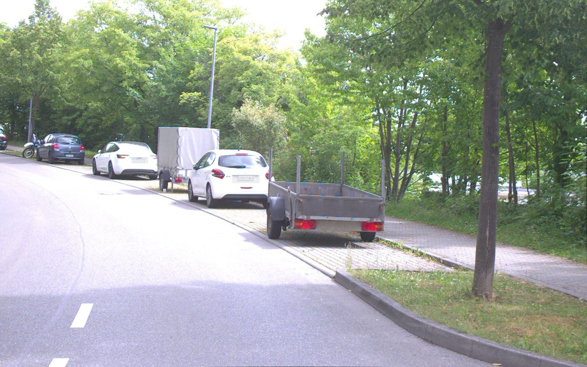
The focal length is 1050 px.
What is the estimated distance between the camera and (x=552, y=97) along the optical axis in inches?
734

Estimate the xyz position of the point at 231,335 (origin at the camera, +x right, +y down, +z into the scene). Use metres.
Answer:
(-0.51, 1.33, 9.02)

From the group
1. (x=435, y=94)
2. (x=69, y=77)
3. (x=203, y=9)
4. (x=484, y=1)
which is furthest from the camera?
(x=69, y=77)

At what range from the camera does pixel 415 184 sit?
29908 mm

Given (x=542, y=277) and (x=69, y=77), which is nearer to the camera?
(x=542, y=277)

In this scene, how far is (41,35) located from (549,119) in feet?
140

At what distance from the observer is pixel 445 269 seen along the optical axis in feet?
48.0

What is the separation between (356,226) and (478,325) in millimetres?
7868

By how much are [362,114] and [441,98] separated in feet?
24.5

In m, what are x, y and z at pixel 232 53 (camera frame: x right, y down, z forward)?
(-2.72, -5.73, 48.00)

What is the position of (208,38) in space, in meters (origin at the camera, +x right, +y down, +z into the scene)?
(-3.73, -6.32, 47.26)

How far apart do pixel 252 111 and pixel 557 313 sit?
29.7 metres

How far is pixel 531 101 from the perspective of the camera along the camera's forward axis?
1963 cm

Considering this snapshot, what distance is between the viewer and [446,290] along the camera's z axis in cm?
1160

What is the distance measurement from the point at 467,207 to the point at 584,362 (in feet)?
51.4

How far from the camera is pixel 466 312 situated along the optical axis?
9.85 meters

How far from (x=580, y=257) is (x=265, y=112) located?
2430 centimetres

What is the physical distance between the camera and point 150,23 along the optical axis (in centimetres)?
5420

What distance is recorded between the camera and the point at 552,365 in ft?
24.1

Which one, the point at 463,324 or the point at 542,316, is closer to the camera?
the point at 463,324

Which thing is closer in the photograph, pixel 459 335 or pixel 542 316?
pixel 459 335

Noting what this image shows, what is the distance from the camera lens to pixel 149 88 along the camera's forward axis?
179ft

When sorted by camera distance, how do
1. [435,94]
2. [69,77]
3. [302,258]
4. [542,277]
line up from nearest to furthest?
[542,277] < [302,258] < [435,94] < [69,77]
